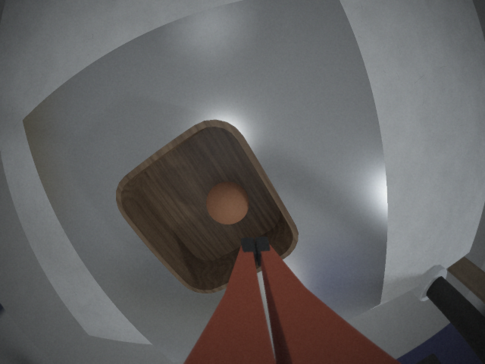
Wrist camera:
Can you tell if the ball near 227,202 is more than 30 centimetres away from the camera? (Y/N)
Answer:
N
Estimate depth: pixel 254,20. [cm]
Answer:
It's about 17.1 centimetres away.
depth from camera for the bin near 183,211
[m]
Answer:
Looks like 0.218 metres.
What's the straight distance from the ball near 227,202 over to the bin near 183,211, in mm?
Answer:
Somewhere around 66 millimetres.
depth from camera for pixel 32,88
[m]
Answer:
Pixel 32,88 sits about 0.162 metres away.
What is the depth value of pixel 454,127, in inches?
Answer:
Approximately 8.5 inches.
